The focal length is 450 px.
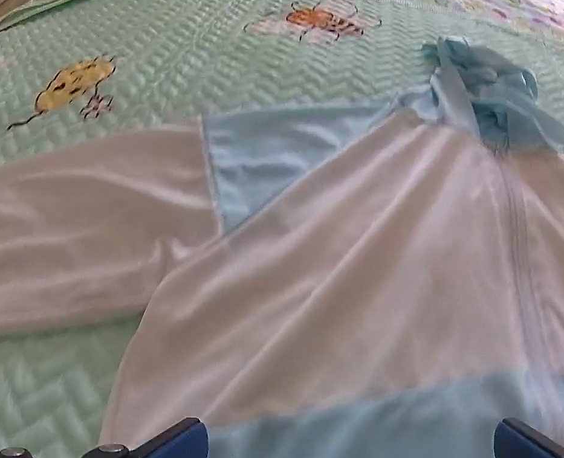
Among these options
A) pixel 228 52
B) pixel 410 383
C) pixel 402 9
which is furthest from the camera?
pixel 402 9

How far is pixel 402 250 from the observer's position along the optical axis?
0.862 ft

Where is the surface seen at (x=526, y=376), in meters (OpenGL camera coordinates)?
(0.127, -0.074, -0.203)

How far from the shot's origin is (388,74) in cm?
43.5

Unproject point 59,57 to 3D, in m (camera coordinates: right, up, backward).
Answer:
(-0.264, 0.211, -0.464)

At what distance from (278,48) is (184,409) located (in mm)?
388

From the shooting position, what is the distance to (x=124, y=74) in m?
0.421

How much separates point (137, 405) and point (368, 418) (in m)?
0.110

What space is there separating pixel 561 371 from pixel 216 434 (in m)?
0.186

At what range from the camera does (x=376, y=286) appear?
244 mm

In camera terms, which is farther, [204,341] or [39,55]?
[39,55]

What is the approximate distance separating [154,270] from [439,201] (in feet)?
0.612

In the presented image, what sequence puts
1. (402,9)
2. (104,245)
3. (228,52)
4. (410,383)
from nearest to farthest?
(410,383), (104,245), (228,52), (402,9)

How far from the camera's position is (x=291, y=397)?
200 mm

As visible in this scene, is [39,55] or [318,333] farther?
[39,55]

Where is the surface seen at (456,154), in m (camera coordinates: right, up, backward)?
(0.131, 0.061, -0.330)

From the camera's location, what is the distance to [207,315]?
229mm

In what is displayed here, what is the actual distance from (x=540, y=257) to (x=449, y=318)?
9.2 centimetres

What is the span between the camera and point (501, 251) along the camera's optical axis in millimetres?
267

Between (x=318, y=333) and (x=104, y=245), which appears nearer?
(x=318, y=333)

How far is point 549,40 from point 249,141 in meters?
0.593

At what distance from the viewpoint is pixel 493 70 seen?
41.0 cm

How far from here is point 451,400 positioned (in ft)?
0.641
